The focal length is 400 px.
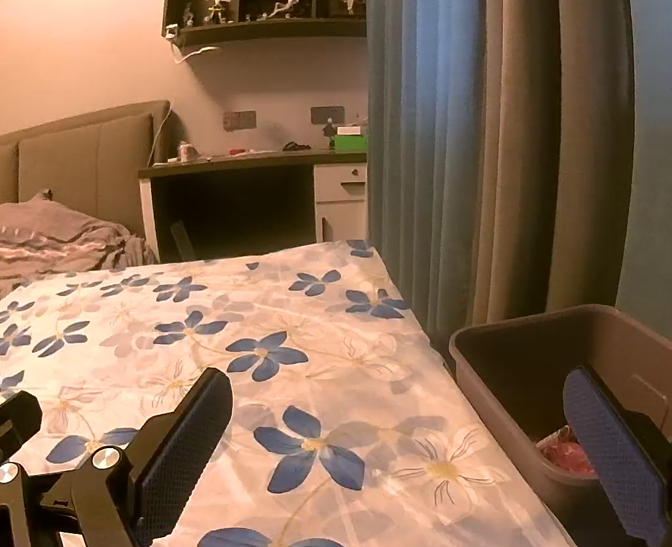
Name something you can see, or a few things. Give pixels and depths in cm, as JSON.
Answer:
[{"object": "bin", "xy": [529, 350], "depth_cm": 42.7}]

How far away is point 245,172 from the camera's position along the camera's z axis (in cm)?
177.6

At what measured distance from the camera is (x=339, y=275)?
0.705 meters

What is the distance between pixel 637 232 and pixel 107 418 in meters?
0.605

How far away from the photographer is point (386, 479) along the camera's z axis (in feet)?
0.905

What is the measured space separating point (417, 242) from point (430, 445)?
70.9 cm

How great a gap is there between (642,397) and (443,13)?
721 mm

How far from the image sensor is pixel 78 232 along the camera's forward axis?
61.65 inches

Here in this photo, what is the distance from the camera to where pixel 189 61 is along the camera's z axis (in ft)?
6.043

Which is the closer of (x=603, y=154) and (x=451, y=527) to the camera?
(x=451, y=527)

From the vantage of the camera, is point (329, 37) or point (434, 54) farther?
point (329, 37)

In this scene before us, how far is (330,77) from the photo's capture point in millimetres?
1971

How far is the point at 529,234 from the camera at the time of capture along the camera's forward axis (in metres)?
0.466

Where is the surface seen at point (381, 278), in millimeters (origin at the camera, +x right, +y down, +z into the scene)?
(75, 8, 675)

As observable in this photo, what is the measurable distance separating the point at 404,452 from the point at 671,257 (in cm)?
33.8

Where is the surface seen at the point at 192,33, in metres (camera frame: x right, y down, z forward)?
(-0.716, -1.104, 1.581)

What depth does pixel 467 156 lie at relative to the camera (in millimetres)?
646

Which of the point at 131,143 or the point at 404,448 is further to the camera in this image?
the point at 131,143
